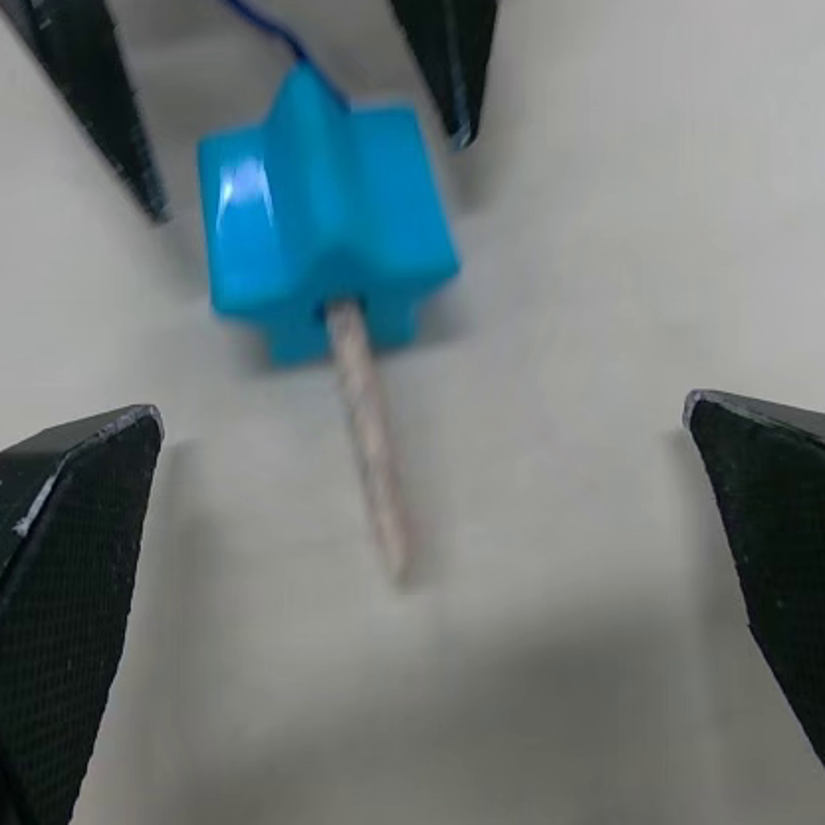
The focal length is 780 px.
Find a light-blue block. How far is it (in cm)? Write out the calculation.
Position in the image: (322, 209)
Edge pixels: (206, 228), (437, 191)
Span in the image = sqrt((437 - 206)**2 + (228 - 191)**2) = 234 px
Actual span ~ 3.3 cm
Depth = focal length * actual span / span in the image = 780 * 3.3 / 234 = 11.0 cm
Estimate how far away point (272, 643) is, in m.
0.102
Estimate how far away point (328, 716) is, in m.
0.098
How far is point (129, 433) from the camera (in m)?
0.091
